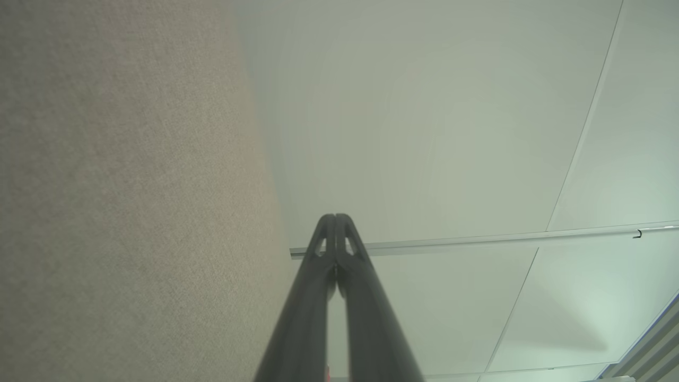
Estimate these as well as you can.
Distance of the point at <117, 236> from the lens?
The depth is 16.0 cm.

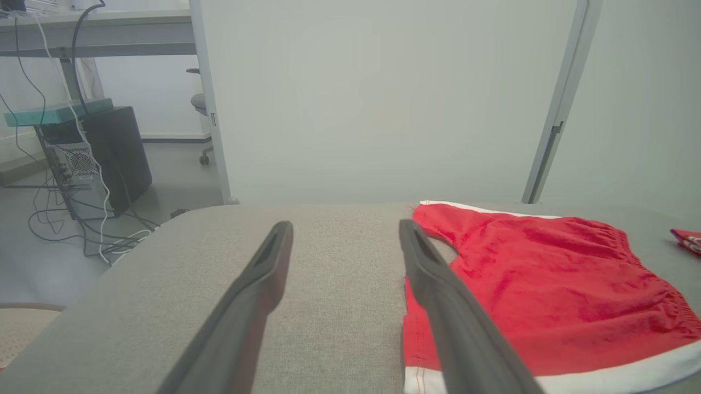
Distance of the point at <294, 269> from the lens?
The depth is 35.2 cm.

